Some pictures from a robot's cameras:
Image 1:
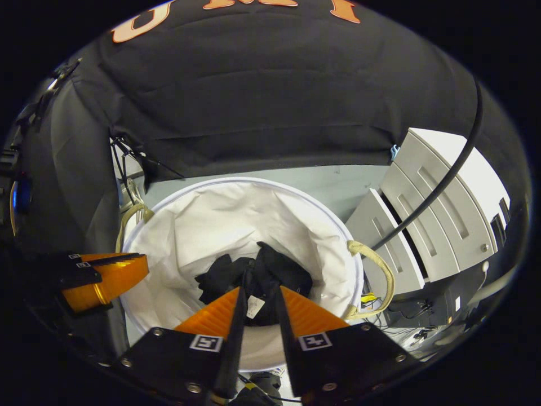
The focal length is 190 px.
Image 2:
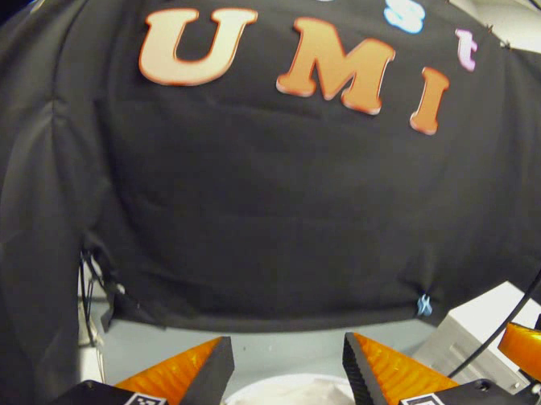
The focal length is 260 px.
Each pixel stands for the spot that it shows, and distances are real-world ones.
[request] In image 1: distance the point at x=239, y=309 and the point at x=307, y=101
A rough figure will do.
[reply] Roughly 0.90 metres
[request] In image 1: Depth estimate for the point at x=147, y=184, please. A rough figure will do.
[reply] Roughly 0.98 metres
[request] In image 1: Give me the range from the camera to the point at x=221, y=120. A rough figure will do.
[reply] Roughly 0.74 metres
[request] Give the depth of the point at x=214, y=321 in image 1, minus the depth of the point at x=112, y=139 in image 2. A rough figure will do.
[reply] -0.50 metres
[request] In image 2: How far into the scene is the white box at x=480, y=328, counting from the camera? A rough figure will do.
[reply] Roughly 0.40 metres
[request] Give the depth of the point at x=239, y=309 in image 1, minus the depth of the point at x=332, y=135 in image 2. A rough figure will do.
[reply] -0.54 metres
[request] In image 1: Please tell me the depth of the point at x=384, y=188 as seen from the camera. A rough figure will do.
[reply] Roughly 0.50 metres
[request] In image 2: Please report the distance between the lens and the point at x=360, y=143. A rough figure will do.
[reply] Roughly 0.66 metres
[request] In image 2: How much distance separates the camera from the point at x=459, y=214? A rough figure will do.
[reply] Roughly 0.79 metres
